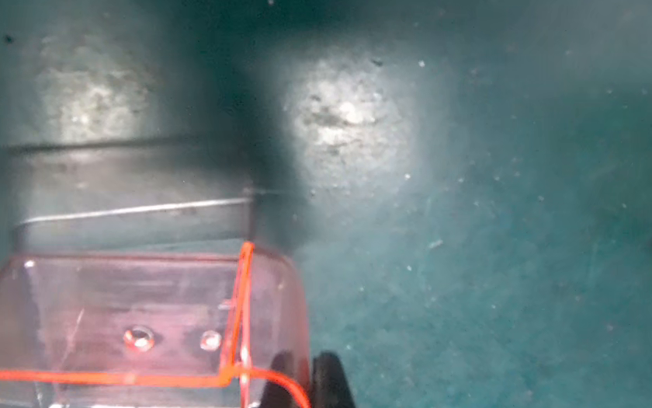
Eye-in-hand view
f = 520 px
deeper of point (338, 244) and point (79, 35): point (338, 244)
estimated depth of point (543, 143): 11.2 cm
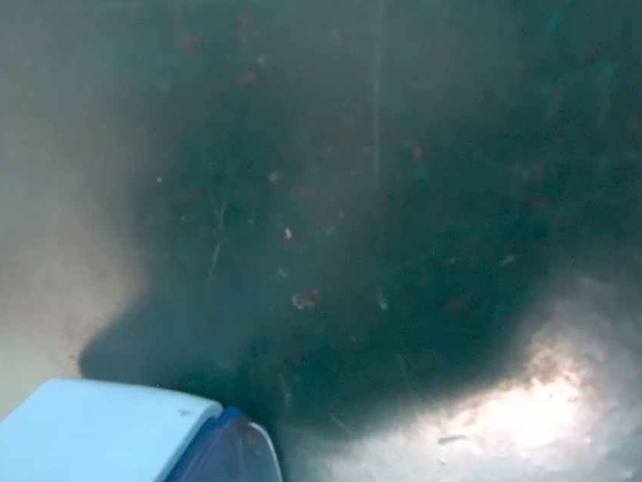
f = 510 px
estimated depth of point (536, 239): 7.8 cm
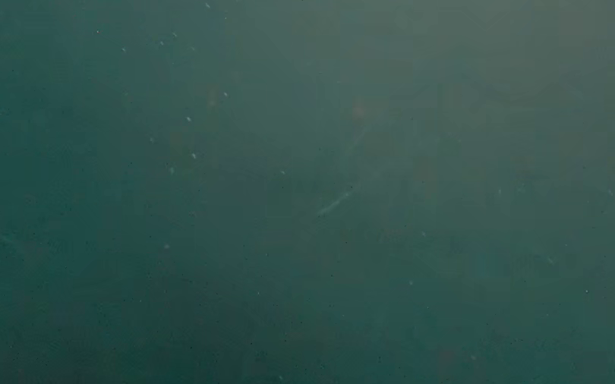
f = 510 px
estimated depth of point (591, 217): 22.2 cm
